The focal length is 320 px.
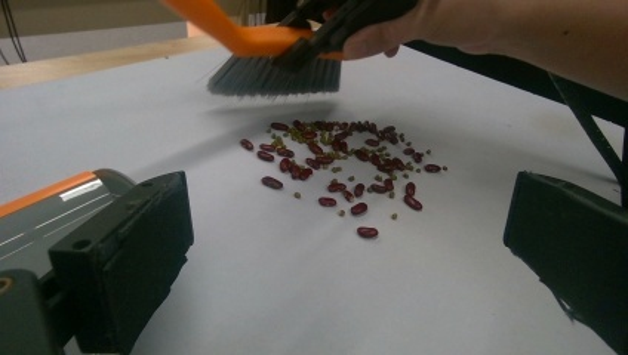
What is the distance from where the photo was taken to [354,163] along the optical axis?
294 mm

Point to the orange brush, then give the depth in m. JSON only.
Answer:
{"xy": [270, 61], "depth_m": 0.287}

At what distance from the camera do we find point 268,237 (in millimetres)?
215

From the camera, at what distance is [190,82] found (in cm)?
36.7

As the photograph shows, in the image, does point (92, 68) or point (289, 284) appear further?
point (92, 68)

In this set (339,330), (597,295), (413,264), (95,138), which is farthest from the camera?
(95,138)

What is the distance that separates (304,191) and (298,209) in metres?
0.02

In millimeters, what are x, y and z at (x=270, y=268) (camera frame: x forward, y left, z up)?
(197, 27, -56)

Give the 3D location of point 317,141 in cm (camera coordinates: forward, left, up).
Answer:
(31.1, -0.3, 3.5)

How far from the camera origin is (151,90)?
33.9 centimetres

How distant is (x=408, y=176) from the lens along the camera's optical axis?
0.948 ft

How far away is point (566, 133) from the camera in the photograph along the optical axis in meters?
0.42

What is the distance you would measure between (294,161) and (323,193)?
0.139ft

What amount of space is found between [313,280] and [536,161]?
11.78 inches

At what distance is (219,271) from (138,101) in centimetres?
22.1

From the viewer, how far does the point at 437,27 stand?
24.9 cm

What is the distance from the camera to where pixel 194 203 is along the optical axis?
0.23 m

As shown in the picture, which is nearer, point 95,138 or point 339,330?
point 339,330
